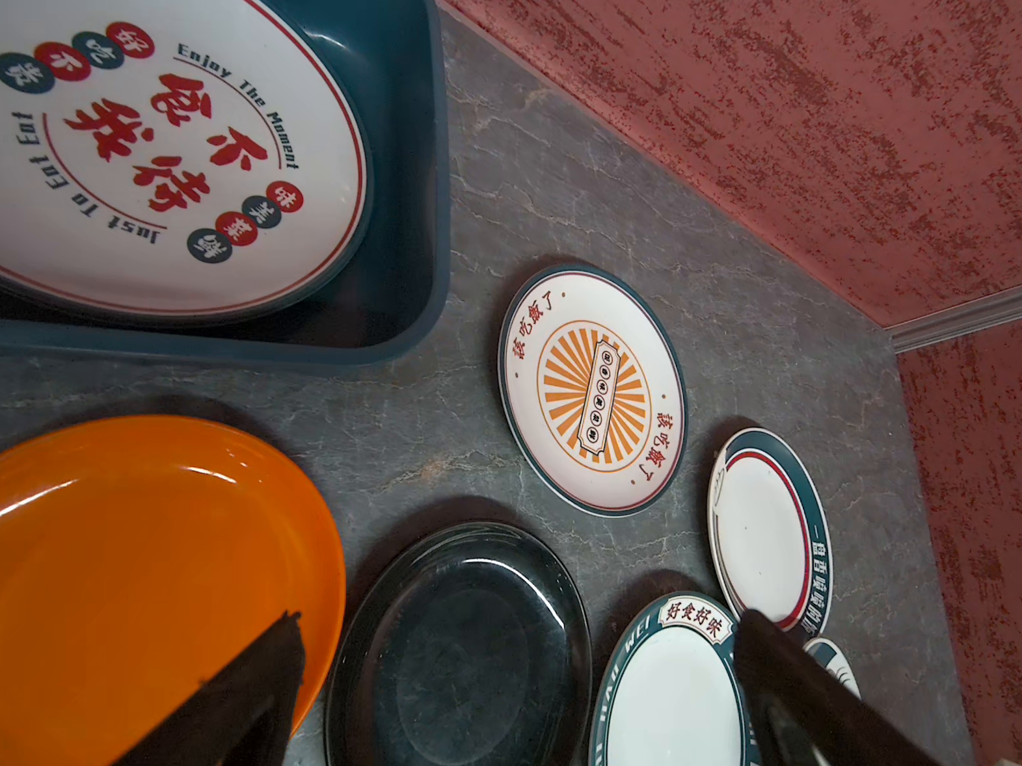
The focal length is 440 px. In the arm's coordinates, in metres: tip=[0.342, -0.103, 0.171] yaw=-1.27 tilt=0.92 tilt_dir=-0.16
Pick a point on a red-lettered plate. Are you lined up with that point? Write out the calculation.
Red-lettered plate: pixel (121, 134)
Spot straight below the gripper: (352, 587)
Error right in the image ≈ -0.132 m
Error up in the image ≈ 0.194 m
Image right, in the arm's axes = (cos(yaw), sin(yaw)) = (cos(-1.27), sin(-1.27)) = (0.296, -0.955)
Image up, in the arm's axes = (-sin(yaw), cos(yaw)) = (0.955, 0.296)
Move = error right × image right + error up × image up = -0.132 × (0.296, -0.955) + 0.194 × (0.955, 0.296) = (0.146, 0.183) m
New position = tip + move = (0.342, -0.103) + (0.146, 0.183) = (0.488, 0.080) m
Length of the move = √(0.146² + 0.183²) = 0.234 m
Lined up (within 0.02 m)? 0.234 ≥ 0.02, so no
